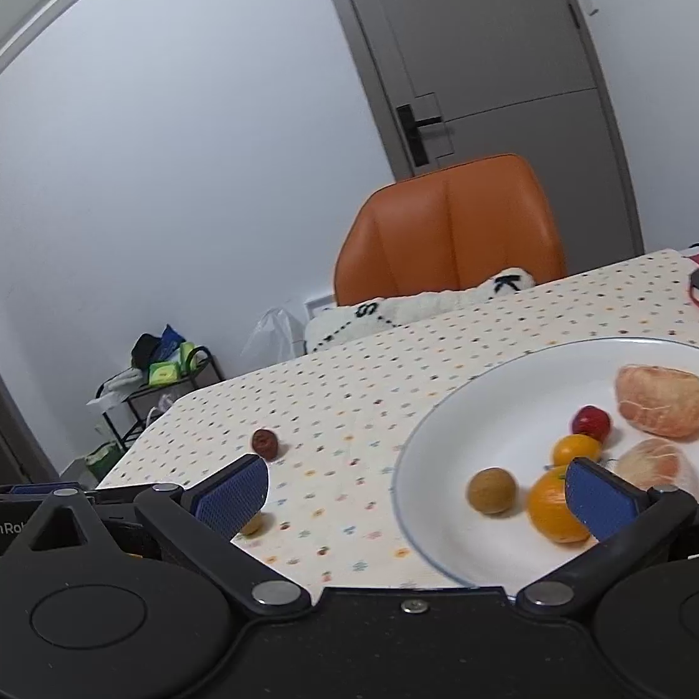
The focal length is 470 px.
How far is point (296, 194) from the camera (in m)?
1.654
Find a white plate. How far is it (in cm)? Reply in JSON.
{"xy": [463, 423], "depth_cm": 28.8}
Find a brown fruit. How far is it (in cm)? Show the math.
Location: (491, 490)
Edge pixels: (466, 492), (518, 492)
Span in pixels = 518 - 466 = 52 px
Real span ≈ 2.7 cm
Distance = focal length · real span / span in pixels = 470 · 2.7 / 52 = 24.4 cm
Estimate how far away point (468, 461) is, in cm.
27.3
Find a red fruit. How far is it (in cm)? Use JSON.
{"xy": [592, 421], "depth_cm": 24.7}
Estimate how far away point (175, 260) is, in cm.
175.3
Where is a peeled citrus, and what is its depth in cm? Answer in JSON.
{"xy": [665, 401], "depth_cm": 23.1}
